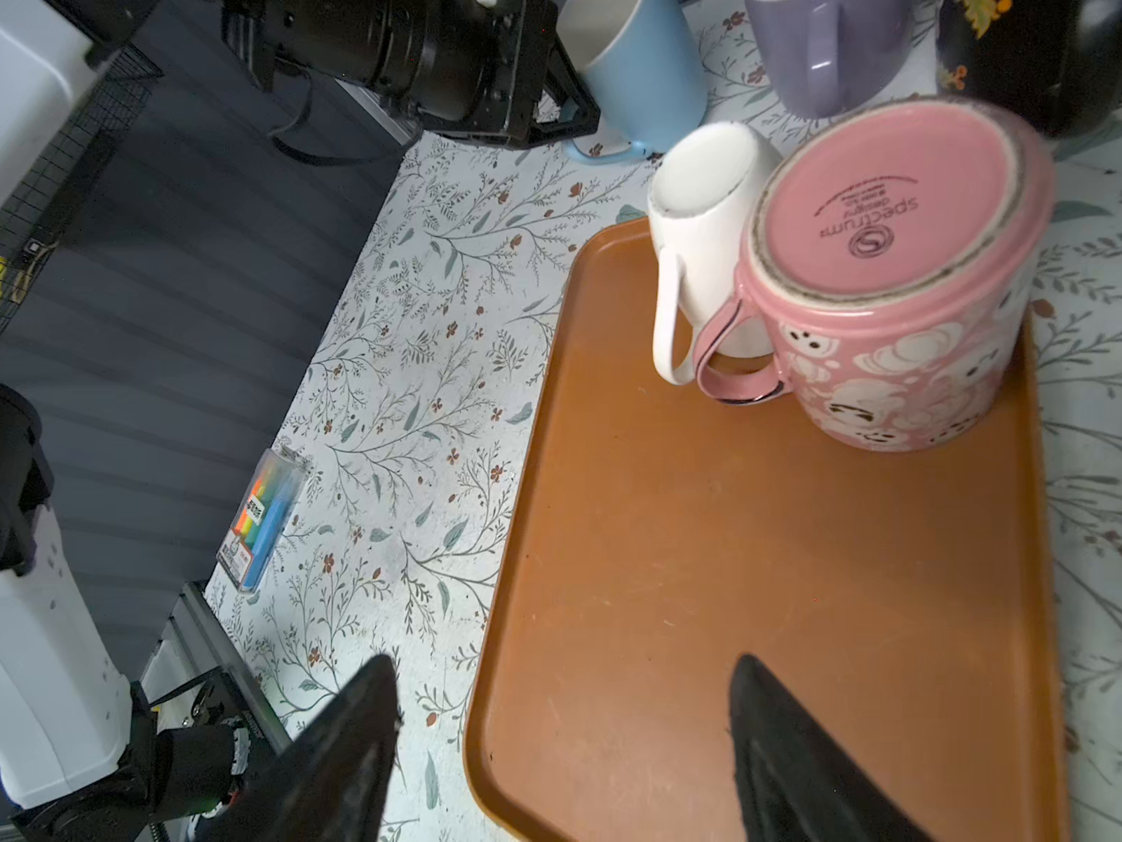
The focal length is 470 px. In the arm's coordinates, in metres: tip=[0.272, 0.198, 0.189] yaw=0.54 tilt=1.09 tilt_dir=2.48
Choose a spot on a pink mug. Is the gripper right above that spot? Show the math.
Pink mug: pixel (903, 215)
Spot straight below the gripper: (767, 683)
Gap right in the picture ~ 0.094 m
Gap up in the picture ~ 0.120 m
Picture right, in the arm's axes = (cos(yaw), sin(yaw)) = (cos(0.54), sin(0.54)) = (0.858, 0.514)
Picture up, in the arm's axes = (-sin(yaw), cos(yaw)) = (-0.514, 0.858)
Move = gap right * picture right + gap up * picture up = 0.094 * (0.858, 0.514) + 0.120 * (-0.514, 0.858) = (0.019, 0.151) m
New position = tip + move = (0.272, 0.198) + (0.019, 0.151) = (0.291, 0.349) m
Length of the move = sqrt(0.019**2 + 0.151**2) = 0.152 m
Lined up (within 0.02 m)? 0.152 >= 0.02, so no
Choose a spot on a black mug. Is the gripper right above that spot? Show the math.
Black mug: pixel (1038, 48)
Spot straight below the gripper: (767, 683)
Gap right in the picture ~ 0.175 m
Gap up in the picture ~ 0.228 m
Picture right, in the arm's axes = (cos(yaw), sin(yaw)) = (cos(0.54), sin(0.54)) = (0.858, 0.514)
Picture up, in the arm's axes = (-sin(yaw), cos(yaw)) = (-0.514, 0.858)
Move = gap right * picture right + gap up * picture up = 0.175 * (0.858, 0.514) + 0.228 * (-0.514, 0.858) = (0.033, 0.286) m
New position = tip + move = (0.272, 0.198) + (0.033, 0.286) = (0.305, 0.484) m
Length of the move = sqrt(0.033**2 + 0.286**2) = 0.288 m
Lined up (within 0.02 m)? 0.288 >= 0.02, so no
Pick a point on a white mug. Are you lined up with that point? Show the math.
White mug: pixel (711, 177)
Spot straight below the gripper: (767, 683)
Gap right in the picture ~ 0.039 m (measured in the arm's xy plane; from this camera angle, the point appears left of the landing spot)
Gap up in the picture ~ 0.190 m
Picture right, in the arm's axes = (cos(yaw), sin(yaw)) = (cos(0.54), sin(0.54)) = (0.858, 0.514)
Picture up, in the arm's axes = (-sin(yaw), cos(yaw)) = (-0.514, 0.858)
Move = gap right * picture right + gap up * picture up = 0.039 * (0.858, 0.514) + 0.190 * (-0.514, 0.858) = (-0.064, 0.183) m
New position = tip + move = (0.272, 0.198) + (-0.064, 0.183) = (0.208, 0.381) m
Length of the move = sqrt((-0.064)**2 + 0.183**2) = 0.194 m
Lined up (within 0.02 m)? 0.194 >= 0.02, so no
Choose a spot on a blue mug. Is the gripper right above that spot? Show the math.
Blue mug: pixel (627, 42)
Spot straight below the gripper: (767, 683)
Gap right in the picture ~ 0.010 m (measured in the arm's xy plane; from this camera angle, the point appears left of the landing spot)
Gap up in the picture ~ 0.326 m
Picture right, in the arm's axes = (cos(yaw), sin(yaw)) = (cos(0.54), sin(0.54)) = (0.858, 0.514)
Picture up, in the arm's axes = (-sin(yaw), cos(yaw)) = (-0.514, 0.858)
Move = gap right * picture right + gap up * picture up = 0.010 * (0.858, 0.514) + 0.326 * (-0.514, 0.858) = (-0.159, 0.285) m
New position = tip + move = (0.272, 0.198) + (-0.159, 0.285) = (0.113, 0.483) m
Length of the move = sqrt((-0.159)**2 + 0.285**2) = 0.326 m
Lined up (within 0.02 m)? 0.326 >= 0.02, so no
